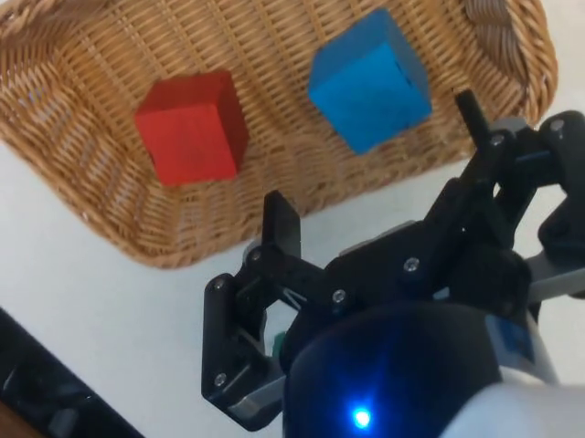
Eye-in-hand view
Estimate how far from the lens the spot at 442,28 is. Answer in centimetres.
32.3cm or so.

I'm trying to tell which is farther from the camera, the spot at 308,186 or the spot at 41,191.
It would be the spot at 41,191.

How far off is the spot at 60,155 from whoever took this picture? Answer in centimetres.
Close to 35.8cm.

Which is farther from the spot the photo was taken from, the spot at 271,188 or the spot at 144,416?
The spot at 144,416, it's more distant.

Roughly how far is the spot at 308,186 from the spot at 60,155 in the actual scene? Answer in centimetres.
approx 16.0cm

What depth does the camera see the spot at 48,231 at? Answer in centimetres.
Roughly 46.5cm.

